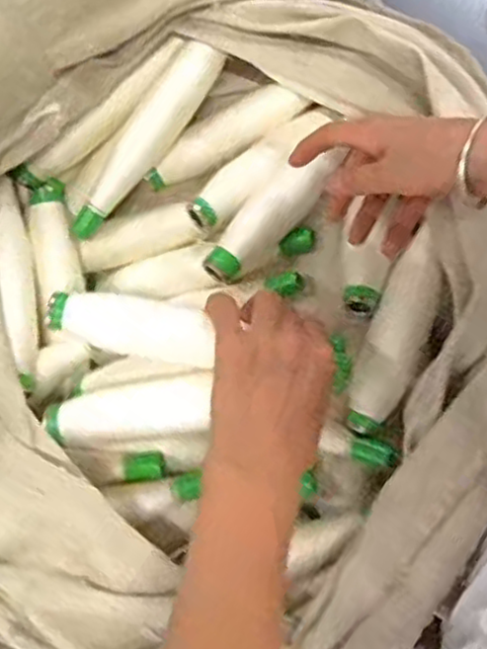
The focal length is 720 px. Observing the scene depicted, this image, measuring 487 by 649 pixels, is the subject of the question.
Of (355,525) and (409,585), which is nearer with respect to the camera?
(409,585)

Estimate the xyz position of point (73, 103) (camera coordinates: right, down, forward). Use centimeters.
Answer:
(-12.2, -15.8, 49.6)

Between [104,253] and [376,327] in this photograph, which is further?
[104,253]

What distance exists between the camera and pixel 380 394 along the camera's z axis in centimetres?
50.1

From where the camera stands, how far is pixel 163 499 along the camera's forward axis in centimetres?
49.8

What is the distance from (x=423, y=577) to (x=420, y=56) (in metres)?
0.321

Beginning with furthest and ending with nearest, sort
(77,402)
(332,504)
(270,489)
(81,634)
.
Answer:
(332,504), (77,402), (81,634), (270,489)

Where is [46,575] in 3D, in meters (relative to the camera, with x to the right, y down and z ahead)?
(-0.118, 0.148, 0.445)

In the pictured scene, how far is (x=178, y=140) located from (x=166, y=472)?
0.246m

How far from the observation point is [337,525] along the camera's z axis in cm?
52.4

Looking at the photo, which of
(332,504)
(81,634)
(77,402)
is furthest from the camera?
(332,504)

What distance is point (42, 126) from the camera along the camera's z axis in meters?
0.491

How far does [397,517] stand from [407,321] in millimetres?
127

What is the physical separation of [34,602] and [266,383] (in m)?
0.188

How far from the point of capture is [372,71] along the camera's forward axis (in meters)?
0.487

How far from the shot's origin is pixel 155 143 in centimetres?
54.2

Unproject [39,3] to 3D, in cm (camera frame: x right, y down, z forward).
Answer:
(-13.5, -21.1, 44.9)

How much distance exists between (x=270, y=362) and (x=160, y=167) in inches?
8.07

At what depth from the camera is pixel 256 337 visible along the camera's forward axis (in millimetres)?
434

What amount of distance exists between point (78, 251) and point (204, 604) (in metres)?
0.297

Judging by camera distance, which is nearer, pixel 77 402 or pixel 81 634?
pixel 81 634

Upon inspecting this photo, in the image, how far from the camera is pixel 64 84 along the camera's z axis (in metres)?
0.487

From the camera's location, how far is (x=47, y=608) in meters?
0.438
